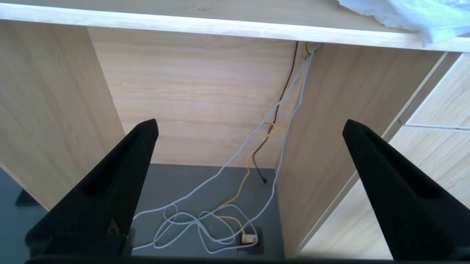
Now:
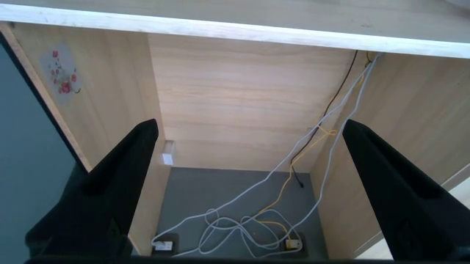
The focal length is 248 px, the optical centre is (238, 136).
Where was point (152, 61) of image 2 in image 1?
[97, 56]
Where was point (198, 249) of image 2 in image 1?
[153, 244]
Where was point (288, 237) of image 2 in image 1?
[243, 231]
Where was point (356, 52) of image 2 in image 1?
[297, 44]
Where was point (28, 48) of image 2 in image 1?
out of view
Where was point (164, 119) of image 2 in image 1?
[119, 114]
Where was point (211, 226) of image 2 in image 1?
[168, 221]
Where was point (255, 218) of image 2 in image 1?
[213, 213]
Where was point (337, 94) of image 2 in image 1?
[286, 88]
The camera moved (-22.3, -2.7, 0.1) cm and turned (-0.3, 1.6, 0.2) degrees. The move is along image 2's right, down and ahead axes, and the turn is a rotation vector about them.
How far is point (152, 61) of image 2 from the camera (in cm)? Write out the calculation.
Same point in image 1: (97, 56)
Lens distortion: small
Corrected for the turn = (97, 56) rotated by (0.3, -1.6, -0.2) degrees = (87, 54)
Parallax in x = 87 - 152 = -65 px
Pixels from centre = 87 - 238 = -151 px
Depth = (focal length · move right - pixels from centre · move ahead) / parallax = (248 · (-22.3) - (-151) · 0.1) / (-65) = (-5530.4 - (-15.1)) / (-65) = -5515.3 / (-65) = 84.9 cm
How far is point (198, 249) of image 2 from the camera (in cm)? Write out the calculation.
Same point in image 1: (153, 244)
Lens distortion: small
Corrected for the turn = (153, 244) rotated by (0.3, -1.6, -0.2) degrees = (146, 244)
Parallax in x = 146 - 198 = -52 px
Pixels from centre = 146 - 238 = -92 px
Depth = (focal length · move right - pixels from centre · move ahead) / parallax = (248 · (-22.3) - (-92) · 0.1) / (-52) = (-5530.4 - (-9.2)) / (-52) = -5521.2 / (-52) = 106.2 cm
